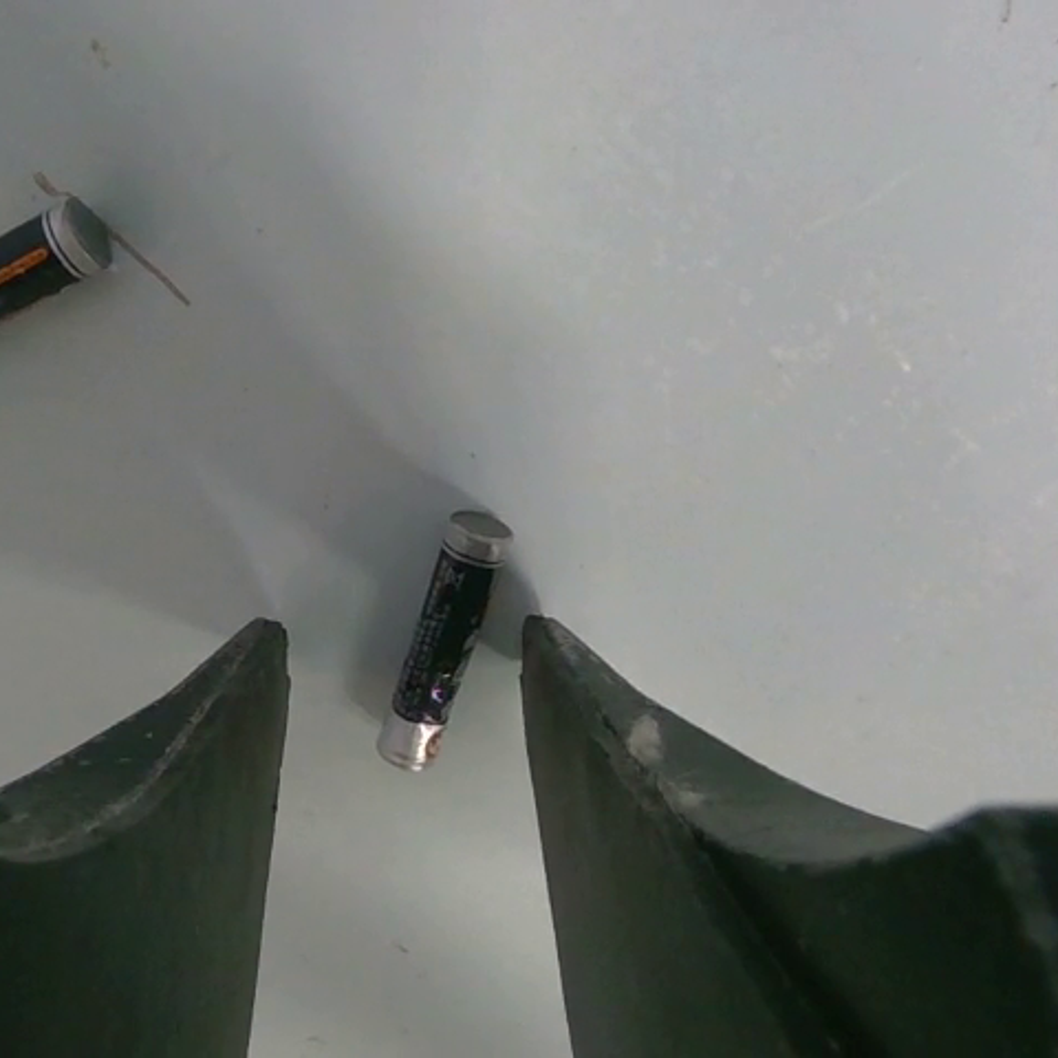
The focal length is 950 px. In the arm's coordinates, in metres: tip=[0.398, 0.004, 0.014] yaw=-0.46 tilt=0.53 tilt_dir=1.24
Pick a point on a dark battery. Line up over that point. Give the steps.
Dark battery: pixel (51, 252)
Spot straight below the gripper: (403, 641)
Error right in the picture: about -0.044 m
Error up in the picture: about 0.060 m
Picture right, in the arm's axes = (cos(yaw), sin(yaw)) = (cos(-0.46), sin(-0.46)) = (0.896, -0.444)
Picture up, in the arm's axes = (-sin(yaw), cos(yaw)) = (0.444, 0.896)
Move = error right * picture right + error up * picture up = -0.044 * (0.896, -0.444) + 0.060 * (0.444, 0.896) = (-0.013, 0.073) m
Goal = tip + move = (0.398, 0.004) + (-0.013, 0.073) = (0.385, 0.077) m
Distance to move = sqrt((-0.013)^2 + 0.073^2) = 0.074 m
Lined up before the move (within 0.02 m)? 0.074 >= 0.02, so no
